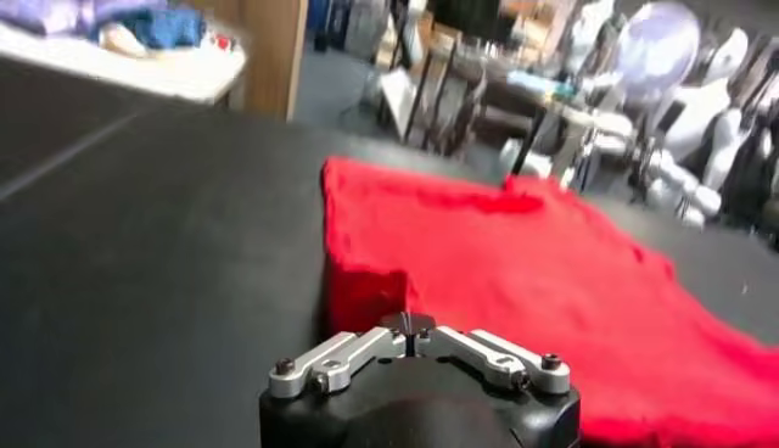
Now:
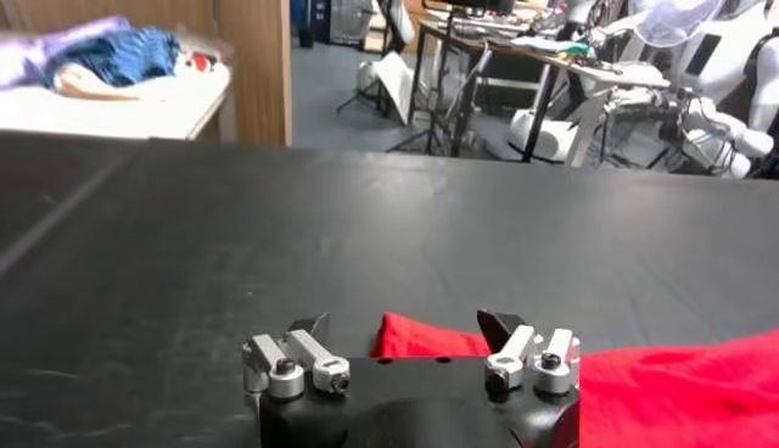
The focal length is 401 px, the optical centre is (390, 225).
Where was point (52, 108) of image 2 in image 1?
[93, 58]
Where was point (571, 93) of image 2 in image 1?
[558, 134]
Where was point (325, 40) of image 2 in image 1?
[339, 48]
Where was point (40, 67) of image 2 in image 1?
[89, 22]
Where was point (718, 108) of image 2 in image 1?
[677, 164]
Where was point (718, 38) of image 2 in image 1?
[684, 105]
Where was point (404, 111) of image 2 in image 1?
[402, 125]
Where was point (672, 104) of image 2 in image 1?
[637, 152]
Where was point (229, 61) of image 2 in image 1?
[247, 47]
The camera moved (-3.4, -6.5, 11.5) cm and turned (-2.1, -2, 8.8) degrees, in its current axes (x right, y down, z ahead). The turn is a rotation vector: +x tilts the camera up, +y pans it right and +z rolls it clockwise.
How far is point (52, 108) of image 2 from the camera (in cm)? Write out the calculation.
In image 1: (93, 58)
Lens distortion: small
With the camera's turn undone = (93, 58) rotated by (2.1, 2, -8.8) degrees = (88, 91)
Shift in x = 88 − 52 = 36 px
Pixels from centre = 88 − 390 = -302 px
Depth = (focal length × move right − pixels from centre × move ahead) ÷ shift = (401 × (-3.4) − (-302) × 11.5) ÷ 36 = (-1363.4 − (-3473)) ÷ 36 = 2109.6 ÷ 36 = 58.6 cm
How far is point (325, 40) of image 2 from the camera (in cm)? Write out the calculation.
In image 1: (339, 48)
Lens distortion: small
With the camera's turn undone = (339, 48) rotated by (2.1, 2, -8.8) degrees = (325, 40)
Shift in x = 325 − 325 = 0 px, too small to triangulate
Depth ≈ 593.7 cm
